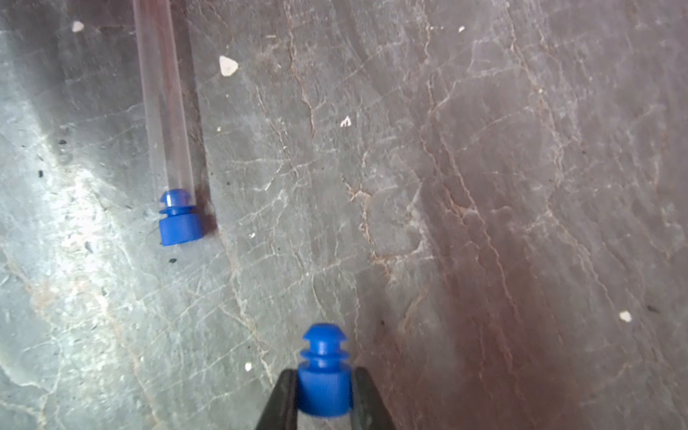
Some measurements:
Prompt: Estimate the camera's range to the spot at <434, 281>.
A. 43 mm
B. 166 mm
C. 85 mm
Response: B

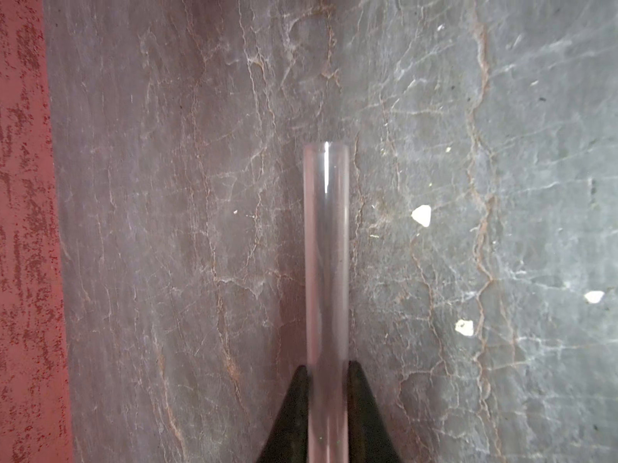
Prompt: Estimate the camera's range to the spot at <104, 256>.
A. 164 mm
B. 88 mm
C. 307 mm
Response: C

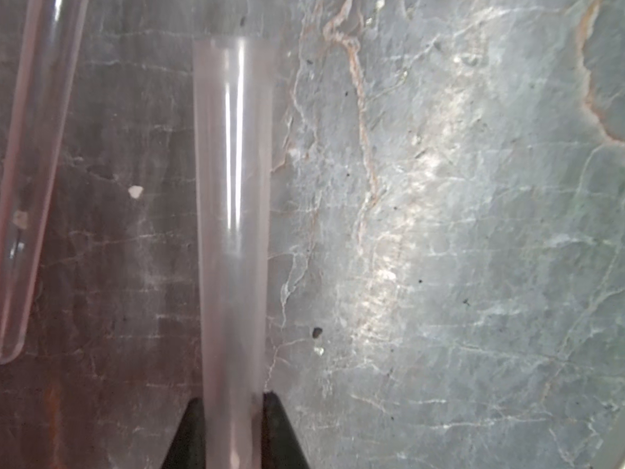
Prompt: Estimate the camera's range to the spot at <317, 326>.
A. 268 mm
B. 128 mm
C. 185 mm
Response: B

